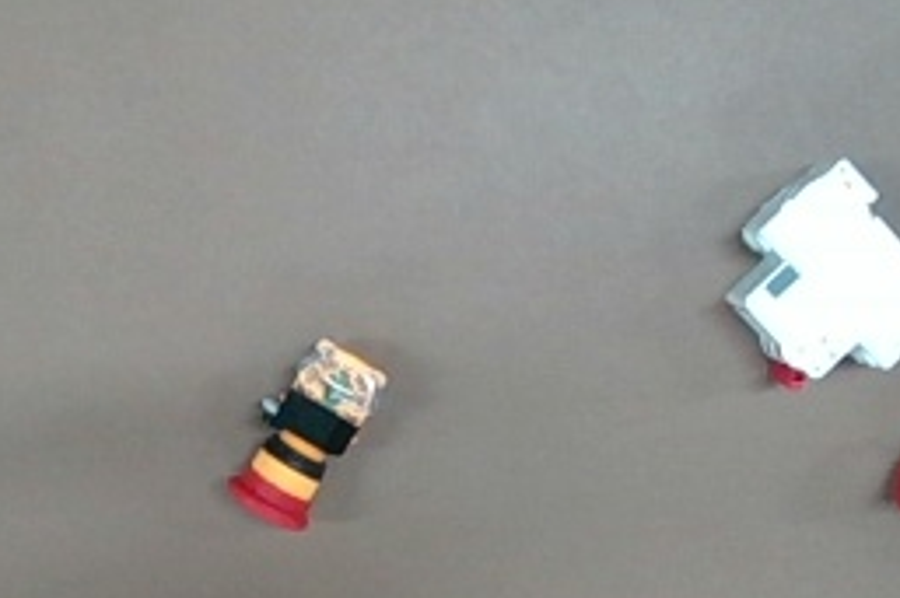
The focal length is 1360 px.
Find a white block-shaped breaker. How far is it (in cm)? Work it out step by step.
Position in the image: (838, 292)
Edges: (760, 208), (895, 359)
Apparent size = sqrt((895 - 760)^2 + (359 - 208)^2) = 203 px
Actual size ≈ 8.1 cm
Depth = focal length * actual size / apparent size = 1360 * 8.1 / 203 = 54.3 cm
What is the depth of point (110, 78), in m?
0.557
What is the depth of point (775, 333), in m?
0.535
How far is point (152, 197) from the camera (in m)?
0.566
